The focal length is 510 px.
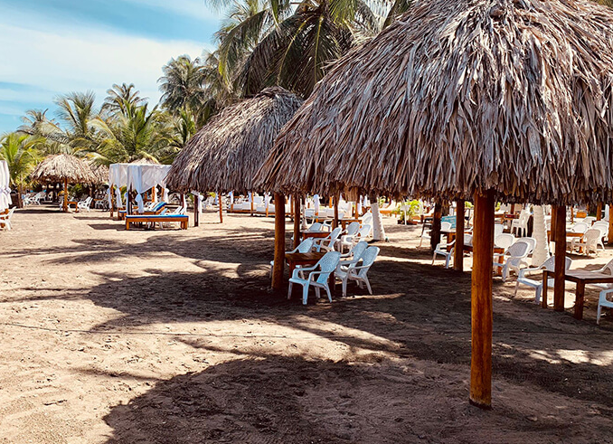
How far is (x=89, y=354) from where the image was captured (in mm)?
5268

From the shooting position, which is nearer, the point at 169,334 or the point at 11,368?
the point at 11,368

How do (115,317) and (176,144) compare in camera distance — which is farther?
(176,144)

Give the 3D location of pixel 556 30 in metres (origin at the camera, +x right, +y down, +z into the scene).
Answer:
(1.76, -1.35, 3.65)

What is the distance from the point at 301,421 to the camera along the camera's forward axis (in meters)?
3.88

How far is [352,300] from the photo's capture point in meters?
8.03

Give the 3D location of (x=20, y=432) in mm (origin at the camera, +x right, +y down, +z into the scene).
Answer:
(-2028, 1492, 3591)

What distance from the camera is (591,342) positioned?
6058 mm

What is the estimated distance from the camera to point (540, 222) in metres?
11.0

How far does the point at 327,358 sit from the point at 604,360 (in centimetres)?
285

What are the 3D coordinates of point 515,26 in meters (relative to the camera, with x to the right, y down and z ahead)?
(1.48, -1.39, 3.68)

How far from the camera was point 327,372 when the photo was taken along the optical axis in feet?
16.2

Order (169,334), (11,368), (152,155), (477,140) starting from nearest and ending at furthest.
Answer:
1. (477,140)
2. (11,368)
3. (169,334)
4. (152,155)

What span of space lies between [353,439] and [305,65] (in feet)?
40.1

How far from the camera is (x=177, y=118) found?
134 feet

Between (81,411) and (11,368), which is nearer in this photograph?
(81,411)

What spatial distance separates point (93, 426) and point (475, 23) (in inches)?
159

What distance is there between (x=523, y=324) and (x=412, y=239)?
9832mm

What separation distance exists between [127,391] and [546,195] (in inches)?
151

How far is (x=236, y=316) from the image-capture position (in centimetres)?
697

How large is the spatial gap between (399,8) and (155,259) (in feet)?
25.2

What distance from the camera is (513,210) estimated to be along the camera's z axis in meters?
19.0

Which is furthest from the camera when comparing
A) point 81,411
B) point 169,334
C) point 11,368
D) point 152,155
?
point 152,155
